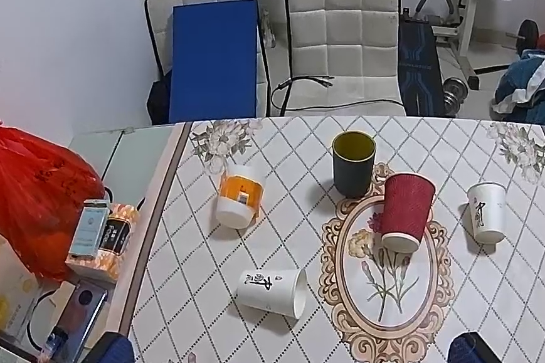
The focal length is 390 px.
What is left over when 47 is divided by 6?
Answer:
The remainder is 5, because 6 times 7 is 42 and 47 minus 42 is 5.
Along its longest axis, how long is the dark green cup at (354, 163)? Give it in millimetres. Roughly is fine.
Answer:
115 millimetres
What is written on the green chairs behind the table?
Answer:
The chairs behind the table are cream or white rather than green, and no writing can be made out on them.
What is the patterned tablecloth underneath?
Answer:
Several cups are resting on top of the patterned tablecloth.
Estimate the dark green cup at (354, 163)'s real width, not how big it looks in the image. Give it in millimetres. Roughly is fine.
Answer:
66 millimetres
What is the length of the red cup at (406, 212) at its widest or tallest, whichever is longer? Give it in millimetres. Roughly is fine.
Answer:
127 millimetres
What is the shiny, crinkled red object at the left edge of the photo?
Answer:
A red plastic bag.
